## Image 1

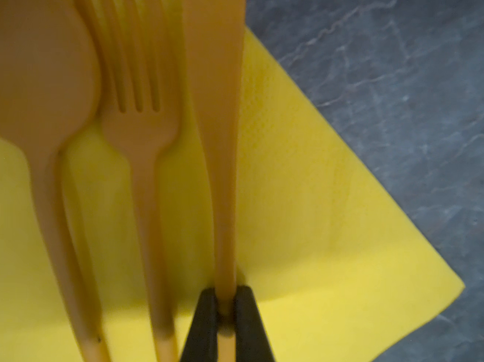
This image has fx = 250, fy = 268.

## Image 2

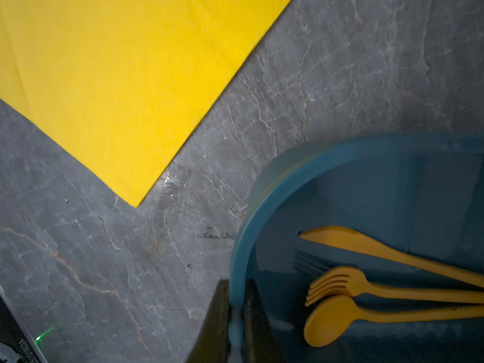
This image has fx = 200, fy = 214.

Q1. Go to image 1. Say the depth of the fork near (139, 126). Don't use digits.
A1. Three inches.

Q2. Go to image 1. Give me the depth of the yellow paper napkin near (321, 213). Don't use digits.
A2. Four inches.

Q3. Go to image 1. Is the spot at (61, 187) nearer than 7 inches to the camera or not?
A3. Yes.

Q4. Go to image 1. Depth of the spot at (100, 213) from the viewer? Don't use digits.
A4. Three inches.

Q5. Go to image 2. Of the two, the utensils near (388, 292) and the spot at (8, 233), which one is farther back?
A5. The spot at (8, 233).

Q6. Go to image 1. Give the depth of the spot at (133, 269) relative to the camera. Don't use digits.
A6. Four inches.

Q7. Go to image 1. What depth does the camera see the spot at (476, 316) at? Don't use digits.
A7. Five inches.

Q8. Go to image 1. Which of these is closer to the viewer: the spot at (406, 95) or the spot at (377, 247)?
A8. The spot at (406, 95).

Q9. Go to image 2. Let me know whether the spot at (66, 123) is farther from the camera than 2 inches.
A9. Yes.

